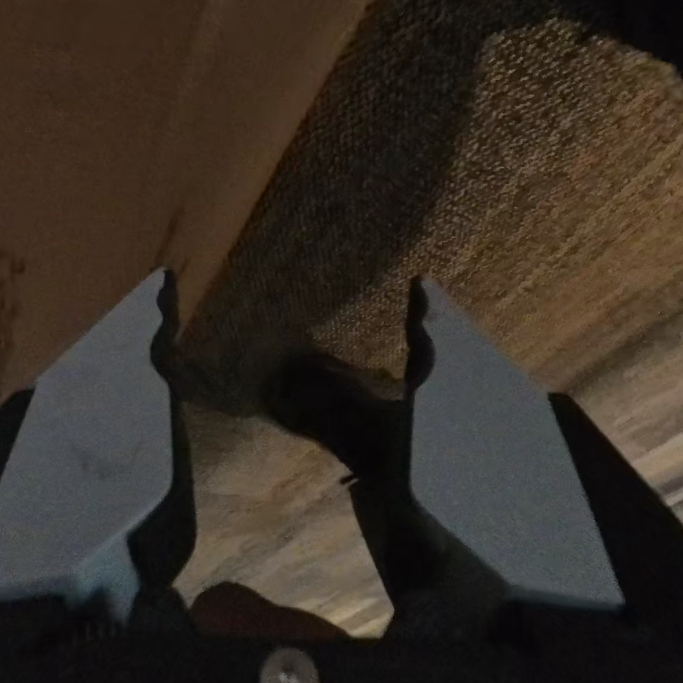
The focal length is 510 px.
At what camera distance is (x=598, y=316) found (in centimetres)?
74.2

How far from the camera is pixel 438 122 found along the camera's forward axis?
44.2 centimetres

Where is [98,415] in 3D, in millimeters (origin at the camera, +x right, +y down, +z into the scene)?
(-41, 12, 83)

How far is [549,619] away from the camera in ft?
0.21

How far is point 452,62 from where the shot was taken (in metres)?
0.40

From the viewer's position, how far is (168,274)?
12.4 cm

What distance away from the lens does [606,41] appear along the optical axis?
426mm

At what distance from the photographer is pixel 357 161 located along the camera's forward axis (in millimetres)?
451

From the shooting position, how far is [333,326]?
61.9 centimetres

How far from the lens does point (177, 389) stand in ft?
2.08
